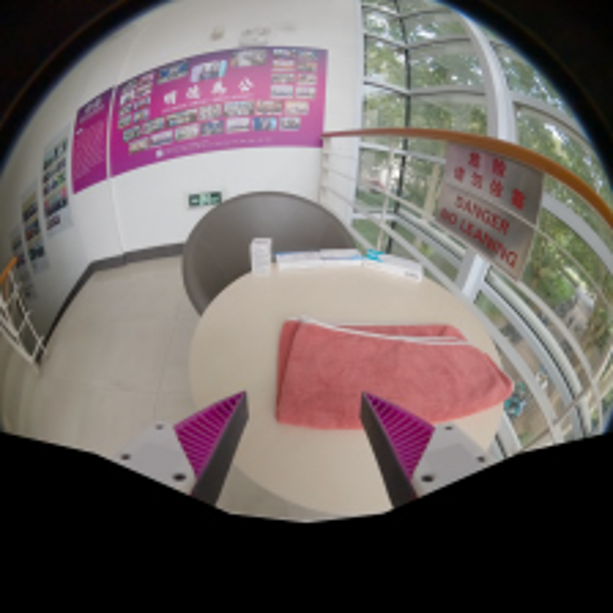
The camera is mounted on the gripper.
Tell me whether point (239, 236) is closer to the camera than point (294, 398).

nope

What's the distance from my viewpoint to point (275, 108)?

1.580 metres

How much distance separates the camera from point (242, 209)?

1.075 metres

